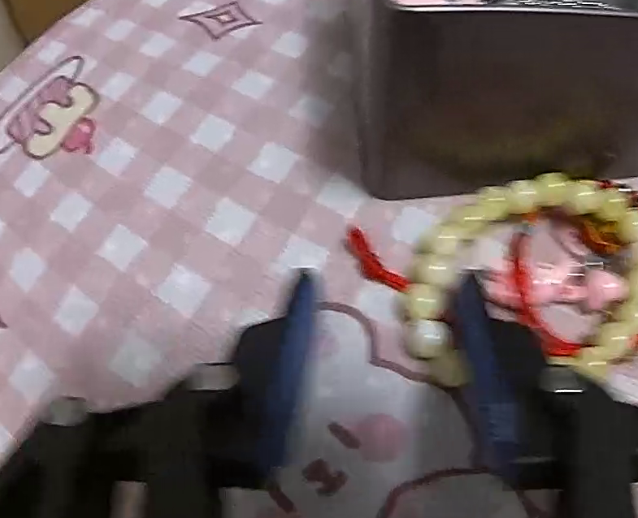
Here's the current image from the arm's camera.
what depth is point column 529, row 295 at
approximately 123 millimeters
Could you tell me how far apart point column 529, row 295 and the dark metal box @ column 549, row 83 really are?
approximately 55 millimeters
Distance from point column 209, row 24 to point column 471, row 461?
approximately 177 millimeters
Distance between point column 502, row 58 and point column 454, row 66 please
approximately 11 millimeters
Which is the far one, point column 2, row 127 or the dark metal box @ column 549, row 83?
point column 2, row 127
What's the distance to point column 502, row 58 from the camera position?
approximately 94 millimeters
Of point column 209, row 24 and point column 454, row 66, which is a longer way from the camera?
point column 209, row 24
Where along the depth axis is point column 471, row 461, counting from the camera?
approximately 111 millimeters
